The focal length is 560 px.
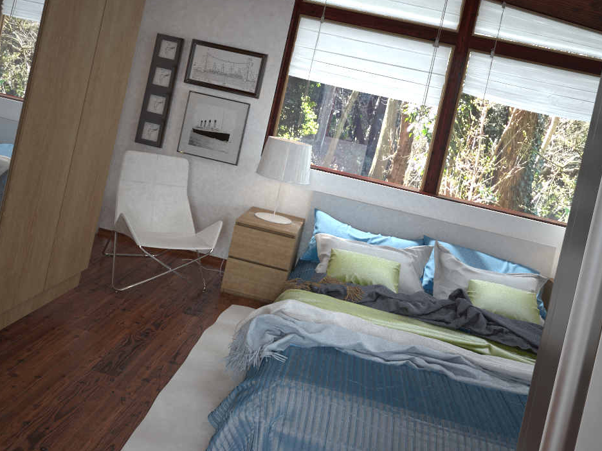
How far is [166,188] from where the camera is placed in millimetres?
4139

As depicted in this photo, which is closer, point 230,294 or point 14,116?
point 14,116

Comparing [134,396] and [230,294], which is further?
[230,294]

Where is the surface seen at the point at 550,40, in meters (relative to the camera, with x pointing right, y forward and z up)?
(1.94, 4.16, 1.42)

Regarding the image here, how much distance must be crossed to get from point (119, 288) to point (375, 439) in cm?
207

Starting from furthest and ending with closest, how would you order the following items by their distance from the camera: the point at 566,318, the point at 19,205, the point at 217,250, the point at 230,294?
the point at 217,250 → the point at 230,294 → the point at 19,205 → the point at 566,318

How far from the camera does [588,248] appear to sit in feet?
1.34

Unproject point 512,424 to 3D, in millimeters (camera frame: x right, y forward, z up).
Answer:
(838, 2397, -773)

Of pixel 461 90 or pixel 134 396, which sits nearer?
pixel 134 396

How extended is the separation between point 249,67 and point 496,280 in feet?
7.79

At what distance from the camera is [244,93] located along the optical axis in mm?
4329

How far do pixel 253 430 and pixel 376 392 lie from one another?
52cm

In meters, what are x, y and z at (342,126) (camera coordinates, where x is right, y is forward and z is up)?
(0.34, 4.47, 0.79)

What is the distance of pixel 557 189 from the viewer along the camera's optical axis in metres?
4.38

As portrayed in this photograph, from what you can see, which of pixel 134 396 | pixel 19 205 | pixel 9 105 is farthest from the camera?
pixel 134 396

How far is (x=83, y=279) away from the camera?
368 cm

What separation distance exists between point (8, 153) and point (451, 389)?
6.82ft

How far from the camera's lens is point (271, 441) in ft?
7.16

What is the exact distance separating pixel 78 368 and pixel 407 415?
56.9 inches

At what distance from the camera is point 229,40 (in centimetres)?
430

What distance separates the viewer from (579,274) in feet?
1.36

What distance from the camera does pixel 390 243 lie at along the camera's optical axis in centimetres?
417

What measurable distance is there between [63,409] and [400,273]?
2183mm
